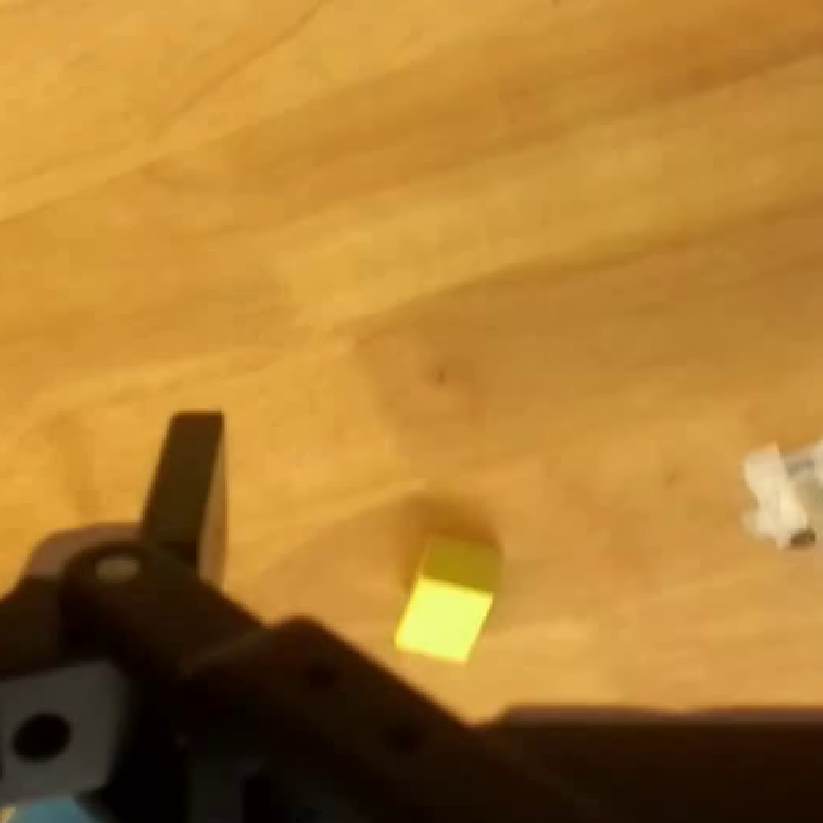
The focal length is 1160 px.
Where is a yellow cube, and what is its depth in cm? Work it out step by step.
Location: (453, 595)
Edges: (430, 656), (470, 543)
Size in the image = √((470 - 430)² + (656 - 543)²) = 120 px
Physical size ≈ 4.4 cm
Distance from the camera = focal length · physical size / size in the image = 1160 · 4.4 / 120 = 42.5 cm
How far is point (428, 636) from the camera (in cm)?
42.9
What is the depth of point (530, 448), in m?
0.42
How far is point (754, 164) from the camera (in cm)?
36.1
